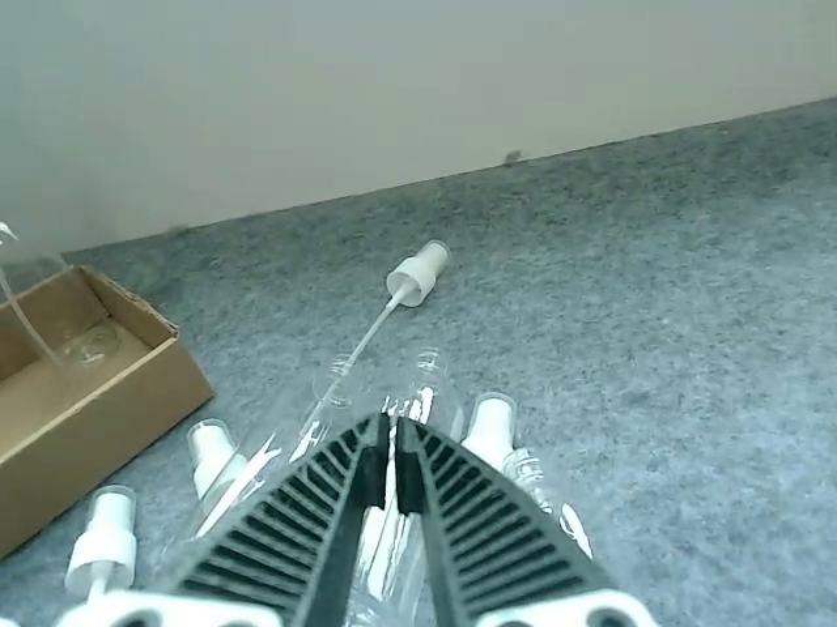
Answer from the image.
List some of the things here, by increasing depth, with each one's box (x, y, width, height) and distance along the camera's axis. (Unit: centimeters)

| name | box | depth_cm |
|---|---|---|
| clear plastic bottle | [344, 349, 123, 278] | 20.5 |
| white spray pump | [65, 485, 72, 115] | 22.1 |
| white spray pump | [463, 392, 54, 81] | 22.4 |
| white spray pump | [187, 419, 60, 93] | 23.9 |
| brown cardboard box | [0, 268, 212, 290] | 25.1 |
| clear plastic bottle | [171, 355, 203, 195] | 27.8 |
| white spray pump | [290, 240, 161, 221] | 31.1 |
| clear plastic bottle | [0, 221, 120, 151] | 36.7 |

